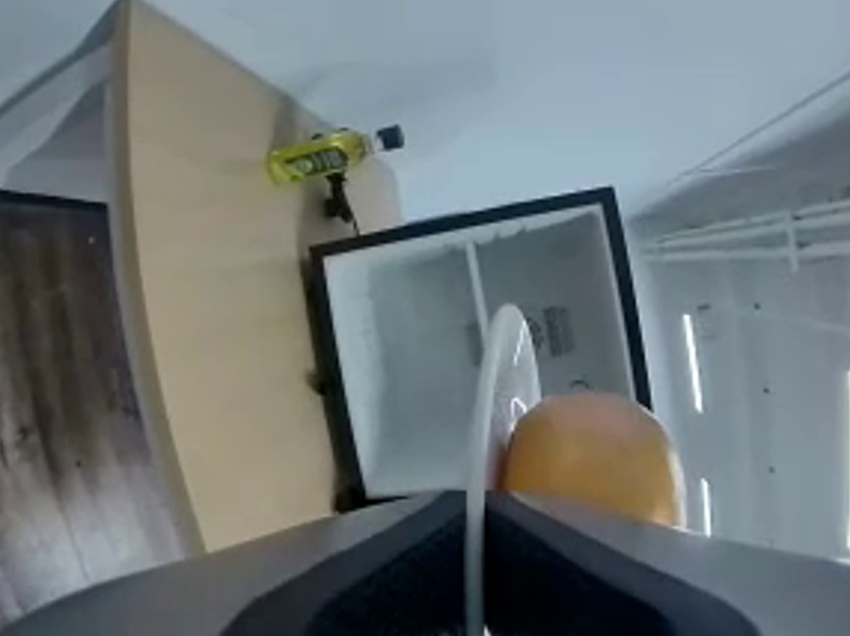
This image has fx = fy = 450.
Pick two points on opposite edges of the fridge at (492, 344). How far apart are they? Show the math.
Real span ≈ 43.1 cm
Edges: (325, 374), (635, 319)
Apparent span = √((635 - 325)² + (374 - 319)²) = 315 px
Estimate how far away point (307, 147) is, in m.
0.58
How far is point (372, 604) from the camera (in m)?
0.07
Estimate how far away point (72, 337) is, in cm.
82.6
